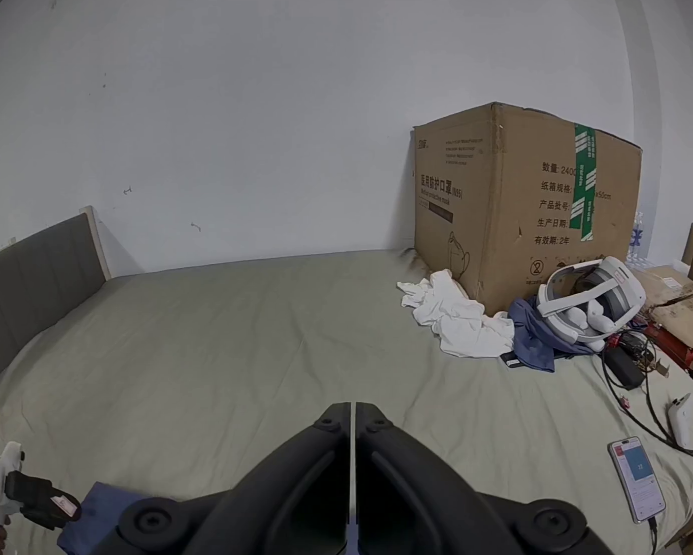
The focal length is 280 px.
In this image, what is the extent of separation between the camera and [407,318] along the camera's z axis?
66.9 cm

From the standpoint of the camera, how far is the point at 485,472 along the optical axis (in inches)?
11.53

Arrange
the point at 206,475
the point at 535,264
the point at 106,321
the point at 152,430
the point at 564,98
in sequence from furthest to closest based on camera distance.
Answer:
the point at 564,98, the point at 106,321, the point at 535,264, the point at 152,430, the point at 206,475

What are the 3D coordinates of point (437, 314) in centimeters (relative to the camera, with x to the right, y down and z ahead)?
(20.7, 8.3, 62.5)

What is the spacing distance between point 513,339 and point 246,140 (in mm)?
1100

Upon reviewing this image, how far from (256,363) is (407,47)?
1.195 meters

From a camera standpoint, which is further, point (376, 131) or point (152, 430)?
point (376, 131)

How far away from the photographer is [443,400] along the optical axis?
1.391 ft

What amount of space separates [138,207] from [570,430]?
1.596m

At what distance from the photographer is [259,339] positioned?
0.617 meters

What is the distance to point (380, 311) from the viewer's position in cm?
70.7

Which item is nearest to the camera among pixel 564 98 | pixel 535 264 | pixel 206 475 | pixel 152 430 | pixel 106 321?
pixel 206 475

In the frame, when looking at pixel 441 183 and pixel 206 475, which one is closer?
pixel 206 475

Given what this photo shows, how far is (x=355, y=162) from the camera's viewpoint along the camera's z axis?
3.453 feet

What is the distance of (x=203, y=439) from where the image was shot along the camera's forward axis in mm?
362

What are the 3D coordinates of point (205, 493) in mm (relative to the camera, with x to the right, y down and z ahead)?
(-192, 286, 277)

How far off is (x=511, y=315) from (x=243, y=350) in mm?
577

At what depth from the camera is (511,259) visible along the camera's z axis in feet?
1.846

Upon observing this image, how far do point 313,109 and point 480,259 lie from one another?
82.1cm

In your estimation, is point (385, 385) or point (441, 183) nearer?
point (385, 385)

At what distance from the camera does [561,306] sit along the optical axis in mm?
485

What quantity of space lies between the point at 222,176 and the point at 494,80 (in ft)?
3.950

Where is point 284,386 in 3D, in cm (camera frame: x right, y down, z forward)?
(-11.2, 19.4, 47.6)
